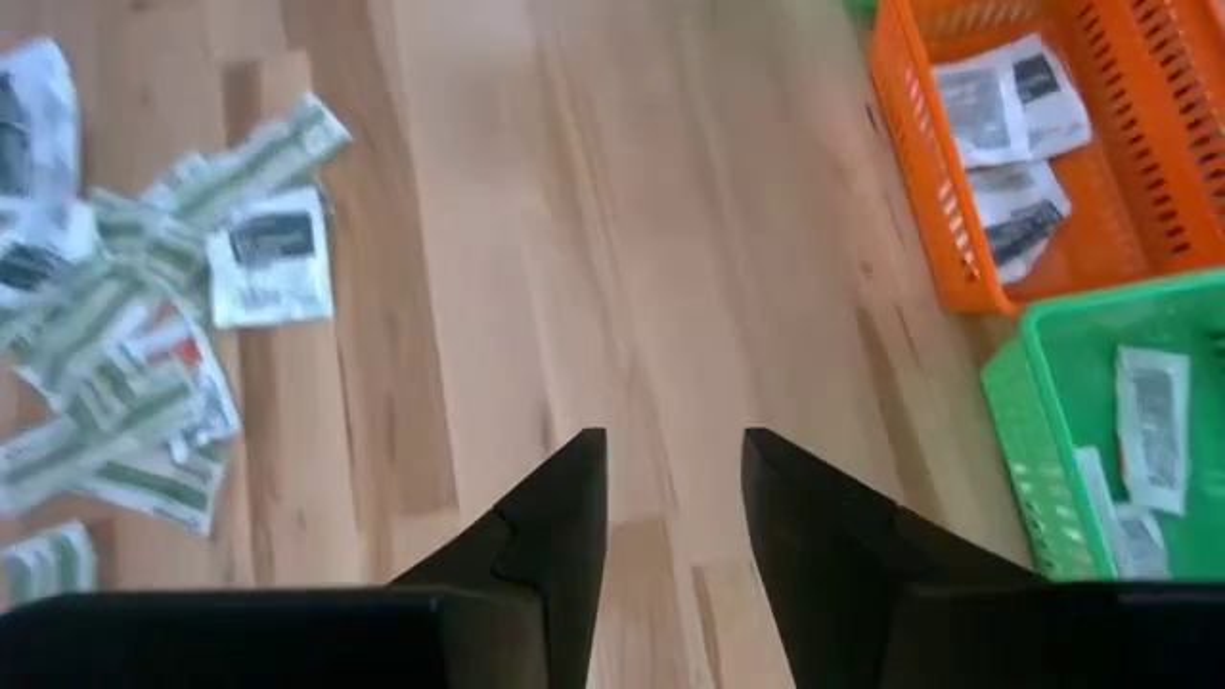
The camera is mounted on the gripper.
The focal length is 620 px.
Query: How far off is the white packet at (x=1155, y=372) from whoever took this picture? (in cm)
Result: The depth is 24.7 centimetres.
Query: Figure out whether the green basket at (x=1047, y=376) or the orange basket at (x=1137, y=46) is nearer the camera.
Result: The green basket.
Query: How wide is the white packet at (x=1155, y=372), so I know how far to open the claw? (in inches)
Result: Something like 1.0 inches.
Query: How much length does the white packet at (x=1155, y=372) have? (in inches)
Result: Approximately 2.5 inches.
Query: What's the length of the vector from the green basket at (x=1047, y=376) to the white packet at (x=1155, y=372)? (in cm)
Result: It's about 9.1 centimetres.
